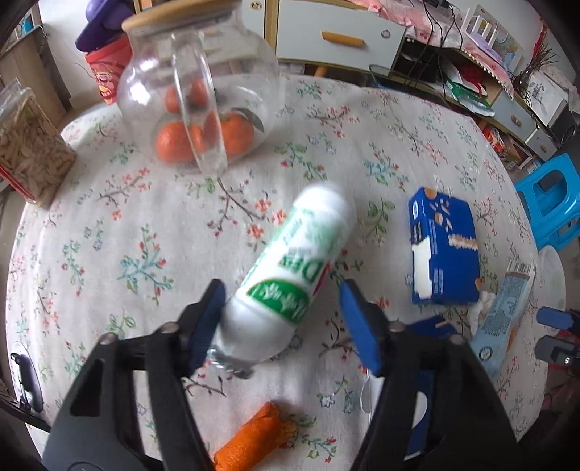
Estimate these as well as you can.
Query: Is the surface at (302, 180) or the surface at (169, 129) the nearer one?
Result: the surface at (169, 129)
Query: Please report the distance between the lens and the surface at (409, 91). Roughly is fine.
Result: 24 inches
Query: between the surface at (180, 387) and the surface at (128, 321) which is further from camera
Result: the surface at (128, 321)
